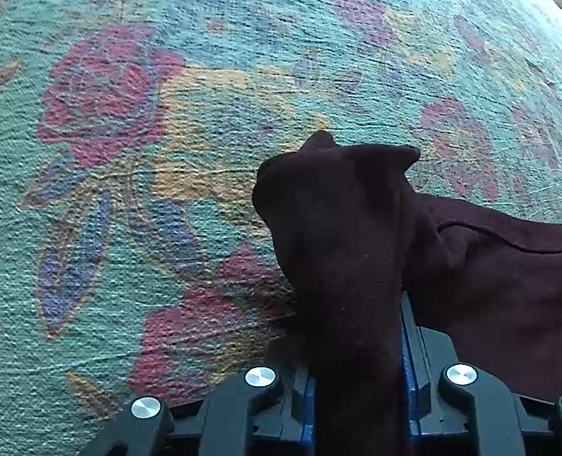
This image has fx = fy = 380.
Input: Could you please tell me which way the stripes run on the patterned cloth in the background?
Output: I'm afraid that cloth doesn't have stripes; it has a floral pattern with leaves.
Input: Need to know the nearer one: the spot at pixel column 483, row 223 or the spot at pixel column 477, row 139.
Output: the spot at pixel column 483, row 223
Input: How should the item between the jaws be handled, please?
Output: Grip it firmly and lift slowly, please.
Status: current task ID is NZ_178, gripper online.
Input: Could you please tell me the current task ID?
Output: It is NZ_178.
Input: Does the spot at pixel column 481, row 93 lie farther from the camera than the point at column 530, row 288?
Output: yep
Input: What's the z-distance of the spot at pixel column 131, row 95 from the camera?
Output: about 5.0 inches
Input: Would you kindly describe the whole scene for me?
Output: A gripper with dark jaws is at the bottom of the view, with a dark maroon piece of fabric between its jaws. Behind it is a teal cloth printed with pink and yellow flowers and bluish-purple leaves.
